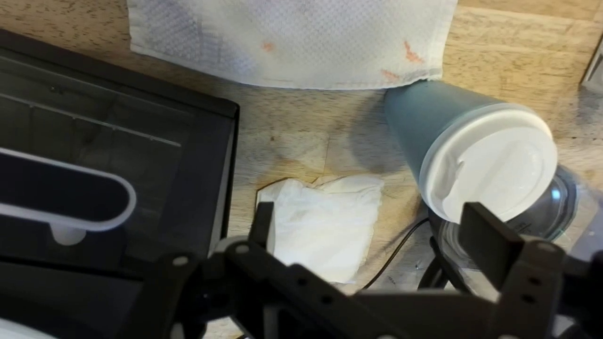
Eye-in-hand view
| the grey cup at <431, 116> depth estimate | 0.250 metres |
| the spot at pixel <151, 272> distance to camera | 0.102 metres |
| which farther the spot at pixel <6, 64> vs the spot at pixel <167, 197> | the spot at pixel <6, 64> |
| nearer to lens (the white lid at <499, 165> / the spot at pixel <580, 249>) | the white lid at <499, 165> |
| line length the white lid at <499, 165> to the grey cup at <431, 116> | 0.057 metres |
